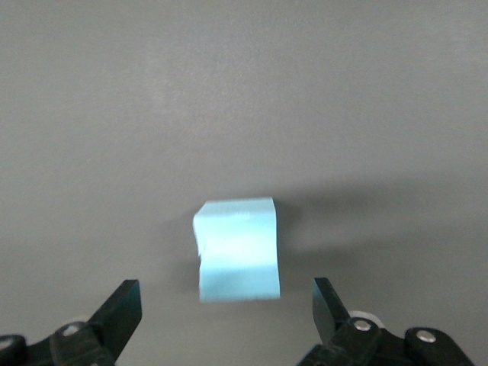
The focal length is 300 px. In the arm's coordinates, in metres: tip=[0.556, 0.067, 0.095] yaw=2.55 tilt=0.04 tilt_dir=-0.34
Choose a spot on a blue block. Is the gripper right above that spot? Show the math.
Blue block: pixel (238, 250)
Where the gripper would land: (234, 268)
Error right in the picture ~ 0.004 m
Error up in the picture ~ 0.012 m
Picture right, in the arm's axes = (cos(yaw), sin(yaw)) = (cos(2.55), sin(2.55)) = (-0.830, 0.558)
Picture up, in the arm's axes = (-sin(yaw), cos(yaw)) = (-0.558, -0.830)
Move = error right * picture right + error up * picture up = 0.004 * (-0.830, 0.558) + 0.012 * (-0.558, -0.830) = (-0.010, -0.008) m
New position = tip + move = (0.556, 0.067) + (-0.010, -0.008) = (0.546, 0.059) m
Length of the move = sqrt((-0.010)**2 + (-0.008)**2) = 0.013 m
Lined up (within 0.02 m)? 0.013 < 0.02, so yes
